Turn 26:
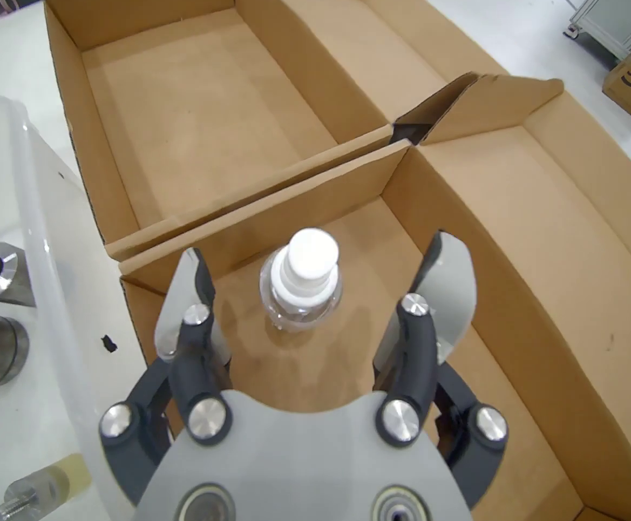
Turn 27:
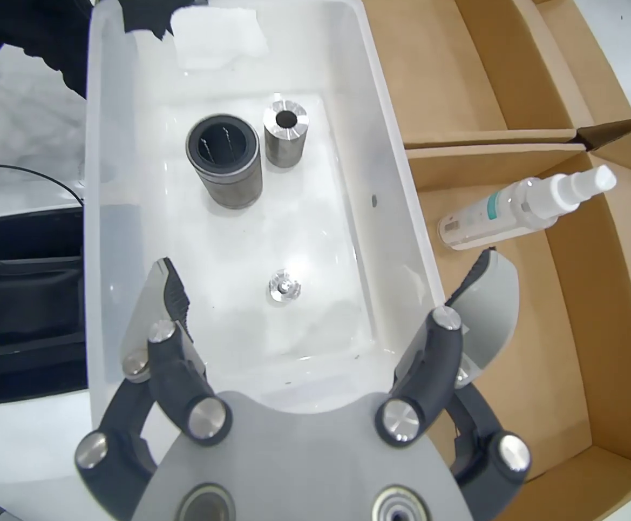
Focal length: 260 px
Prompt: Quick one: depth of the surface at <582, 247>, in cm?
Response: ~24.8 centimetres

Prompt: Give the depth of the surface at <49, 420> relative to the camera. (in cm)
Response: ~38.7 centimetres

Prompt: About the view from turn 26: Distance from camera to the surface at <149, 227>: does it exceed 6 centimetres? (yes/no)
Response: Yes

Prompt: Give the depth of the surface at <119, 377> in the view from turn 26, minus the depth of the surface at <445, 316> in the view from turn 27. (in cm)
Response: 4.8 centimetres

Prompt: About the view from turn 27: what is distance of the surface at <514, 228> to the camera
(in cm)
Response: ~18.3 centimetres

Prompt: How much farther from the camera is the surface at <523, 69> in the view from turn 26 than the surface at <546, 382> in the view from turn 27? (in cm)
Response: 105.1 centimetres

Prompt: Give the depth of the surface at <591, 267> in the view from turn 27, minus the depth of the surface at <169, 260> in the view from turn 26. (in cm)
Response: 9.2 centimetres

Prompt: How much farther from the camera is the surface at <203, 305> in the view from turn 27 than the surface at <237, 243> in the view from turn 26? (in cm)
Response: 5.0 centimetres

